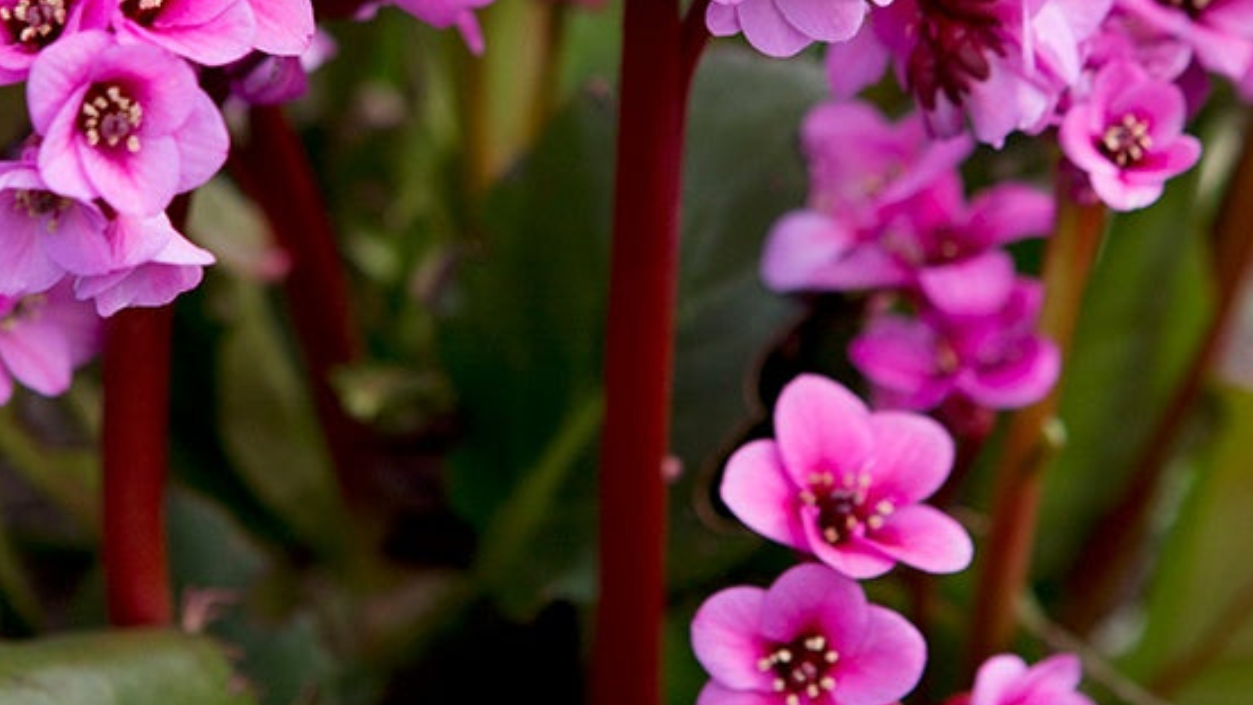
Say how far the red stem near (1206, 355) is from the flower stalk near (1030, 437). Use a full sentence. Answer: The red stem near (1206, 355) and the flower stalk near (1030, 437) sit about 70 millimeters from each other.
